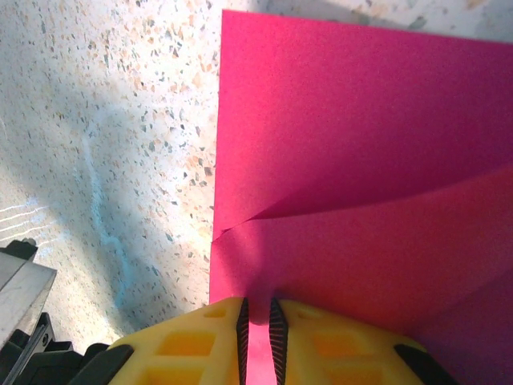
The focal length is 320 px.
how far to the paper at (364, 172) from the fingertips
5.4 cm

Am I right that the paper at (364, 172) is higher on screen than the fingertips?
yes

